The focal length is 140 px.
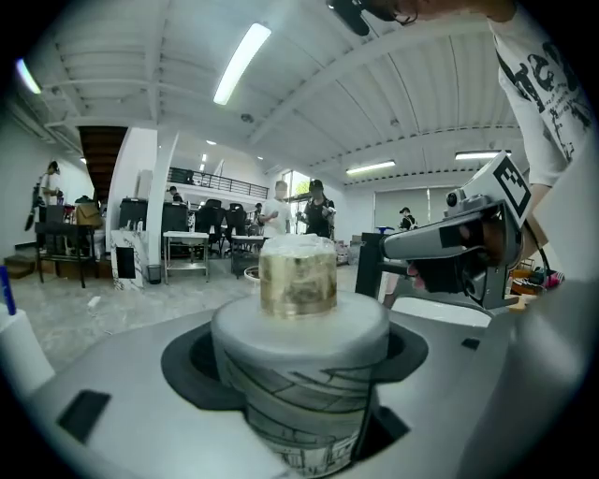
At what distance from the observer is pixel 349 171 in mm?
3559

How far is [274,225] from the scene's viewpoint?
2383mm

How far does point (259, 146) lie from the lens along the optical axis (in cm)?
311.0

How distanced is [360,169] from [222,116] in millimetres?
3376

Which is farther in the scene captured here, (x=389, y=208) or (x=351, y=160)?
(x=389, y=208)

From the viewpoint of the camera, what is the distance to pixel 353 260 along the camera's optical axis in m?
5.03

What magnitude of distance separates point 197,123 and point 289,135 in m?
2.00

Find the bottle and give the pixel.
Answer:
(298,374)

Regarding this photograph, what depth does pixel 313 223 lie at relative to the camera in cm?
205.1

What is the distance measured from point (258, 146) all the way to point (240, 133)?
0.57 meters

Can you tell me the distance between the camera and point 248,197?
916.4cm

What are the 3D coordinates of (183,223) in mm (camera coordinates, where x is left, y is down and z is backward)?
(2342, -305, -2419)

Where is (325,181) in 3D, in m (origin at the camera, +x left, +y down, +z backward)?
(-0.982, -2.132, -5.015)

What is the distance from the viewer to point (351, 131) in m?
2.42

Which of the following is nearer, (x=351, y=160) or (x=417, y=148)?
(x=417, y=148)

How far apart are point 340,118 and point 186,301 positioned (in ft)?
12.74

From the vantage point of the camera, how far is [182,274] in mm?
2354

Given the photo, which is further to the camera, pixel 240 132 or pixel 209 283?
pixel 240 132
